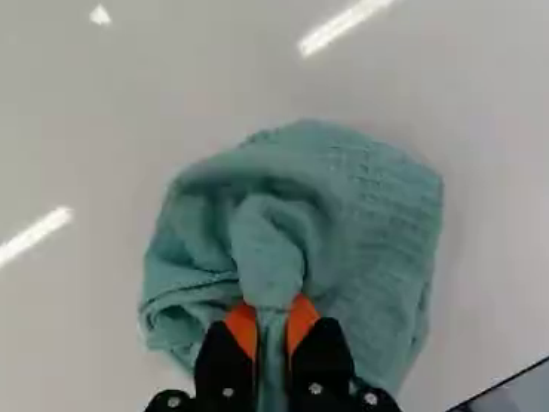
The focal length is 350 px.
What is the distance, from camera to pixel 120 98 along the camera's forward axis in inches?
9.29

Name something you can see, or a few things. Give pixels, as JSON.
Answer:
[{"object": "towel", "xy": [367, 226]}]

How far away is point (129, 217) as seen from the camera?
0.229 m

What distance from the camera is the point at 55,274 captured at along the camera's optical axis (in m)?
0.232

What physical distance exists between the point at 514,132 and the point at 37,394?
0.347 metres

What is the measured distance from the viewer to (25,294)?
9.19 inches

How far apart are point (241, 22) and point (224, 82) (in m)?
0.037

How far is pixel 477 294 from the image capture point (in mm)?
202

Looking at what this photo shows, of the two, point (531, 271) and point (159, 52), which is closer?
point (531, 271)

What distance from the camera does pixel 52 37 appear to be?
0.802 ft

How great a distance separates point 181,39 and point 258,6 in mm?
52

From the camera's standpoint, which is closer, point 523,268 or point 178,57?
point 523,268

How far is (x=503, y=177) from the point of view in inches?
8.12

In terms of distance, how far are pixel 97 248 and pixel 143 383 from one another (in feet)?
0.311

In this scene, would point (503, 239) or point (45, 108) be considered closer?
point (503, 239)

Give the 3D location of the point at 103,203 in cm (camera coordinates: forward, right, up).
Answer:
(23.2, -11.3, 0.1)

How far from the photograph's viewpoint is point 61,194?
236 millimetres

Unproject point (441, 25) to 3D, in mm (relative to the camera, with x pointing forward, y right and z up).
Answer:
(217, 96, 103)
